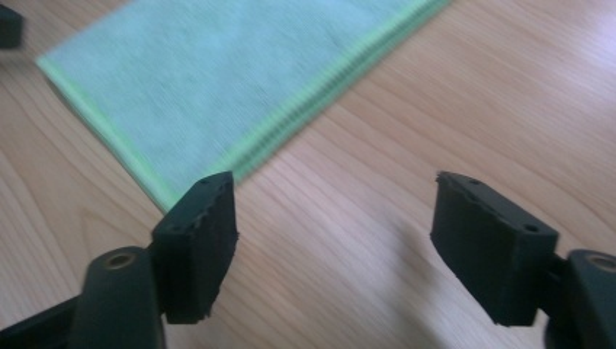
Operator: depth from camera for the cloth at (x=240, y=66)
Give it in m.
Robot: roughly 0.150 meters
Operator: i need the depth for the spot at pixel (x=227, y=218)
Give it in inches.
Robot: roughly 3.4 inches
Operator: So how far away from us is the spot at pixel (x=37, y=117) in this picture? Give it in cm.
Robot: roughly 15.2 centimeters
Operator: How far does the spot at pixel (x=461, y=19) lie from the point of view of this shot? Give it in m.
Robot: roughly 0.173 meters
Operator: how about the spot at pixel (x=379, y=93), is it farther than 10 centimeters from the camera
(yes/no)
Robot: yes
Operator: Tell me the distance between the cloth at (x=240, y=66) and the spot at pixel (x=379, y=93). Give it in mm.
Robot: roughly 68 millimeters
